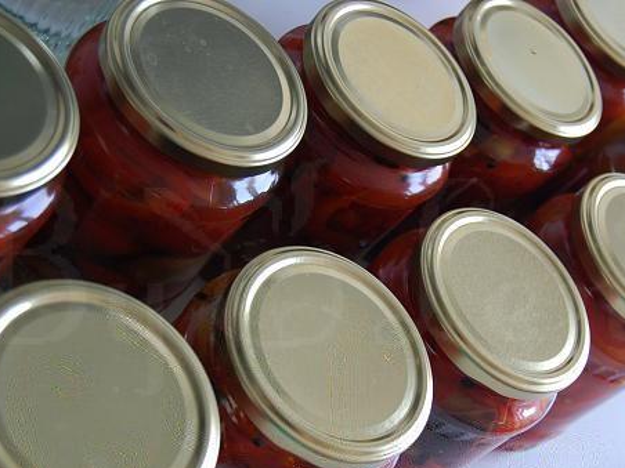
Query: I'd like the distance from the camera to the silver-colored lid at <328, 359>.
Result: 49.6 centimeters
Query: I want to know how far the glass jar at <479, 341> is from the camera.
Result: 53.1 centimeters
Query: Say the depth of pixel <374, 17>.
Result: 59.4 centimeters
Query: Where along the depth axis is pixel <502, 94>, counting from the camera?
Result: 60.1 centimeters
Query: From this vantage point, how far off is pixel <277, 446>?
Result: 47.2 centimeters
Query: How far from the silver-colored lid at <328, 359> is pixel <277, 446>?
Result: 4.1 centimeters
